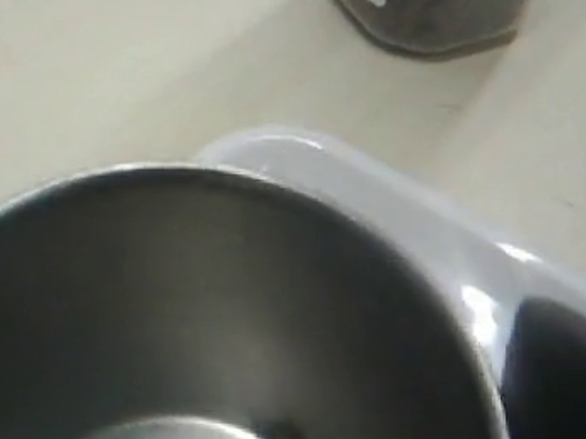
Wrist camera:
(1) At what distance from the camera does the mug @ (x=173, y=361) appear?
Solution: 14.0 cm
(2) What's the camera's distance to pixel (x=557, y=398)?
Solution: 11.1 cm
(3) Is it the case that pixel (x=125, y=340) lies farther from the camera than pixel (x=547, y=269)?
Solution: No
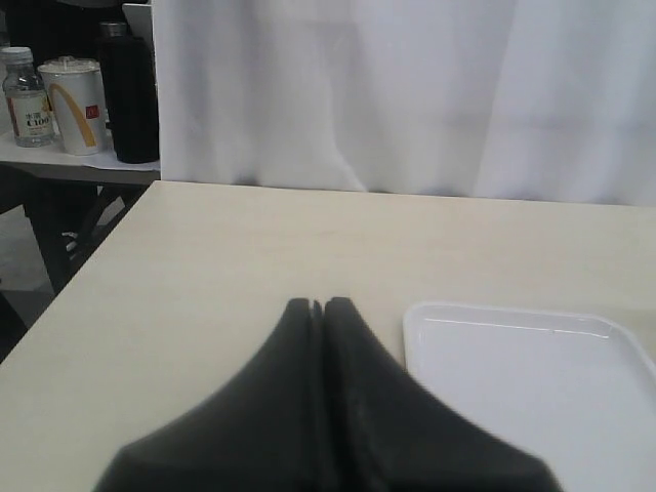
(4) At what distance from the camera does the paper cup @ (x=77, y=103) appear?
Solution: 77.4 cm
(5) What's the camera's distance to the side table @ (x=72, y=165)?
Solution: 77.9 cm
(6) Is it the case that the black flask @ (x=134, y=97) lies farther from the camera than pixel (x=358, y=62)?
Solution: Yes
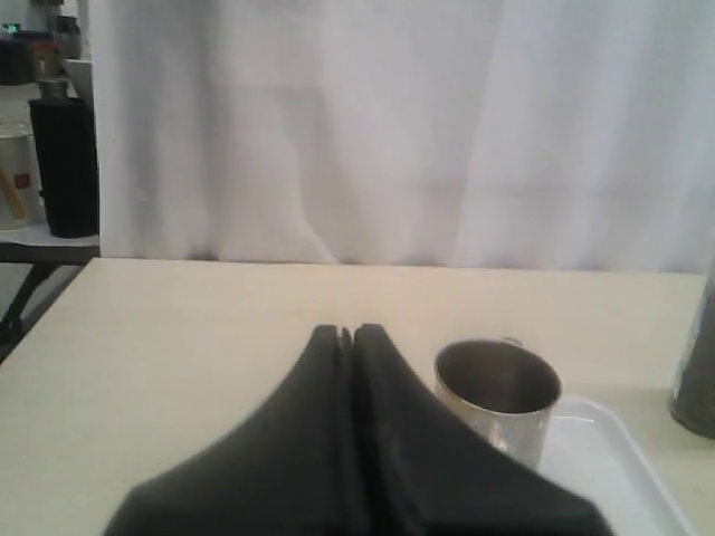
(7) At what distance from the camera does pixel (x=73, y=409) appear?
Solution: 43.5 cm
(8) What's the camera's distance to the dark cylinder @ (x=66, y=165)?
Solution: 72.1 cm
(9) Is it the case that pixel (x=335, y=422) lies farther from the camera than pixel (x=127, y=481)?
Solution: No
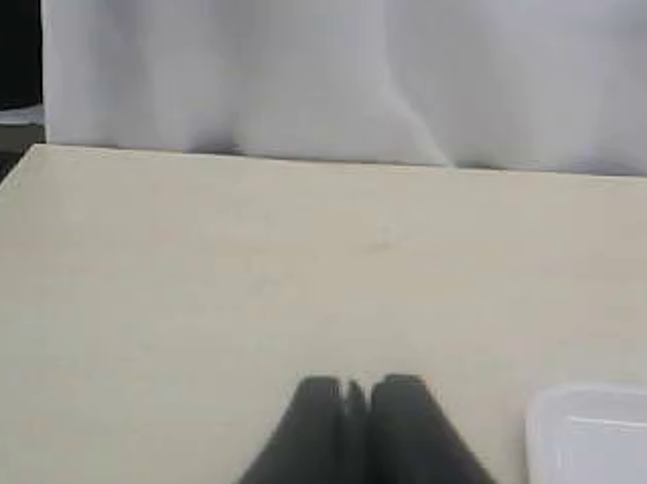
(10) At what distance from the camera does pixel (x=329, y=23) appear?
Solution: 64.4 cm
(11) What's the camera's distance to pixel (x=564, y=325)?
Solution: 52.2 cm
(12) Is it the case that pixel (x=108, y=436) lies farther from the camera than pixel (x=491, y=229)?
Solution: No
